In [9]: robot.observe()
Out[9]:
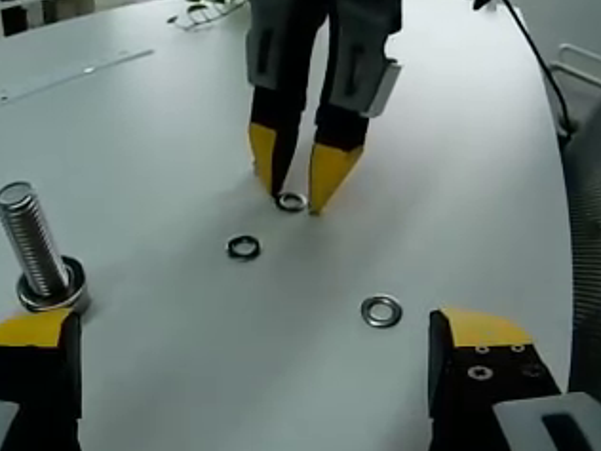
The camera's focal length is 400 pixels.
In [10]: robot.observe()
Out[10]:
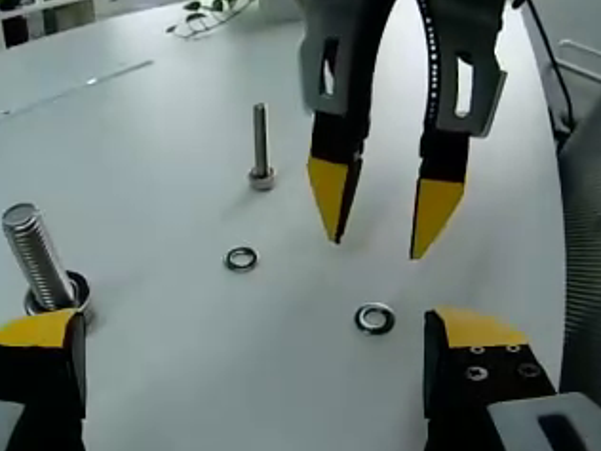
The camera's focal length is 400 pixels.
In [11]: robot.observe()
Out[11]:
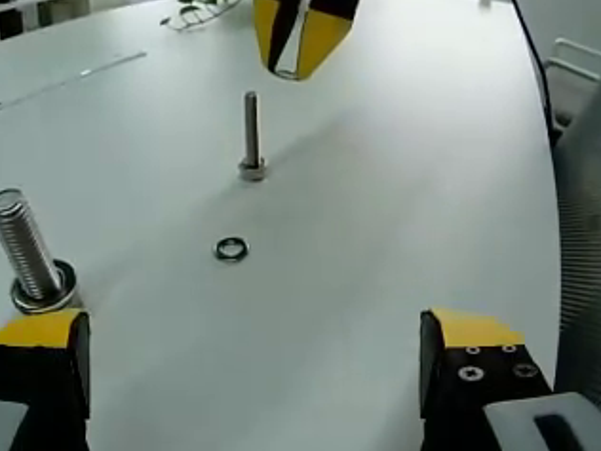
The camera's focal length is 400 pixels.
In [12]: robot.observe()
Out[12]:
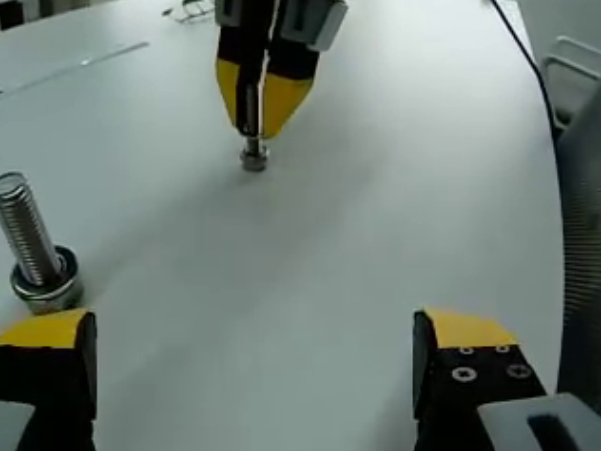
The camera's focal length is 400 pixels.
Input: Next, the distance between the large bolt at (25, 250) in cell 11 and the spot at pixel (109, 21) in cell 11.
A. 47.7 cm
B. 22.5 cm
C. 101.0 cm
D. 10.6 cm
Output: C
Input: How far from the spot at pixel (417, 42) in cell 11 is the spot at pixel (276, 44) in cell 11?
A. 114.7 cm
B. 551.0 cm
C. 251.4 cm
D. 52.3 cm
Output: D
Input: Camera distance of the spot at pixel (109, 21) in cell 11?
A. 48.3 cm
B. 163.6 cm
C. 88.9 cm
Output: C
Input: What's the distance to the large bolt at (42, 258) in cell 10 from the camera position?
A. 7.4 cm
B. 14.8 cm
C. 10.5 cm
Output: B
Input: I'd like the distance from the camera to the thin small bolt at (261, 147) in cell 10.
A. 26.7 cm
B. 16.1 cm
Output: A
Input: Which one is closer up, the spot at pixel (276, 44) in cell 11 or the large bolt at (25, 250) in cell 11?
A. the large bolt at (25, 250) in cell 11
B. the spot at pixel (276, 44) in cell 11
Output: A
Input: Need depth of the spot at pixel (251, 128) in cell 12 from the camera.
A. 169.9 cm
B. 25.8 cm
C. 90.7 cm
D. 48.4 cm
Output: B
